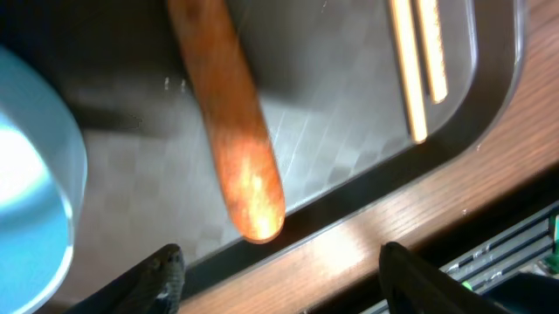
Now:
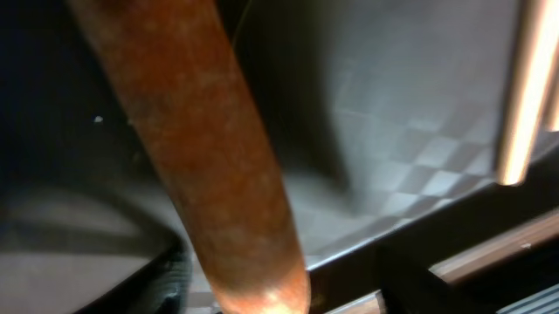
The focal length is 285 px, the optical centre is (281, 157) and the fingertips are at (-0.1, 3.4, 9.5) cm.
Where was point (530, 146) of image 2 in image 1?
[424, 111]
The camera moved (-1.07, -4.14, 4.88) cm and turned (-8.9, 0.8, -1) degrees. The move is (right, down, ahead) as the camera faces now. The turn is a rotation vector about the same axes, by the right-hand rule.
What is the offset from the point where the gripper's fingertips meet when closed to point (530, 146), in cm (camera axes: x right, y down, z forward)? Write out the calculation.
Same point in image 1: (424, 111)
Lens distortion: small
Without the rotation = (424, 111) rotated by (8.9, -0.8, 1) degrees = (425, 67)
Parallax in x = 425 - 530 = -105 px
Pixels from centre = 425 - 281 = 144 px
Depth = (focal length * move right - pixels from centre * move ahead) / parallax = (285 * (-1.07) - 144 * 4.88) / (-105) = (-304.95 - 702.72) / (-105) = -1007.67 / (-105) = 9.6 cm
Right of the camera: about 8.6 cm
Down from the camera: about -0.4 cm
From the fingertips = (right, down, depth) - fingertips = (8.6, -0.4, 9.6) - (-0.1, 3.4, 9.5) = (8.7, -3.8, 0.1) cm
Between the fingers? no
